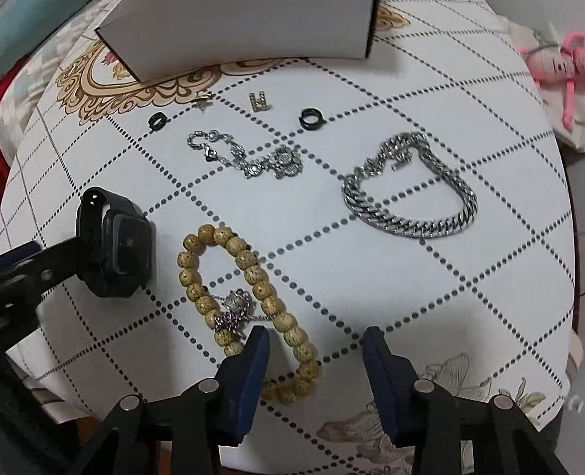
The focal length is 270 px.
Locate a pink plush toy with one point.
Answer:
[571,64]

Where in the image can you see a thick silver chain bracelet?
[411,193]

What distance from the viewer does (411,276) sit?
4.81 inches

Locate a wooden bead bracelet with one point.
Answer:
(247,286)

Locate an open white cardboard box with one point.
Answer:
(247,29)

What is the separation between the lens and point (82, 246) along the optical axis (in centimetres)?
13.0

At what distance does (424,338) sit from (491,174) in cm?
10.3

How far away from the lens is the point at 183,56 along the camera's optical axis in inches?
6.00

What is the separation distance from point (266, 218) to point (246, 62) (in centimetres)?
11.7

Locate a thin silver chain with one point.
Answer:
(251, 170)

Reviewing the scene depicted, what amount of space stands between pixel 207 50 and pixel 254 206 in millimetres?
121

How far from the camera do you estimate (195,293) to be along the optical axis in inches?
5.12

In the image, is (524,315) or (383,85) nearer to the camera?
(524,315)

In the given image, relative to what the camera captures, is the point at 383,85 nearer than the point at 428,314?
No

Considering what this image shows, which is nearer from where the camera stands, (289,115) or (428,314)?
(428,314)

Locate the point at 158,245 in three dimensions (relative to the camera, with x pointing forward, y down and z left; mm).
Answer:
(141, 3, 75)

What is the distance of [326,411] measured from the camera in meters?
0.114

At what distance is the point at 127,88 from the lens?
174 millimetres

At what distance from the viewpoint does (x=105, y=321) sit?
137mm

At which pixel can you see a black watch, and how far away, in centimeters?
(116, 242), 11.3 centimeters

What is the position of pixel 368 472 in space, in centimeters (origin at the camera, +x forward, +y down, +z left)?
(10.1, 12.4, -3.8)

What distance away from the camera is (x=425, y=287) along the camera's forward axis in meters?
0.120

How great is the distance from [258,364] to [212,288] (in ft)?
0.171
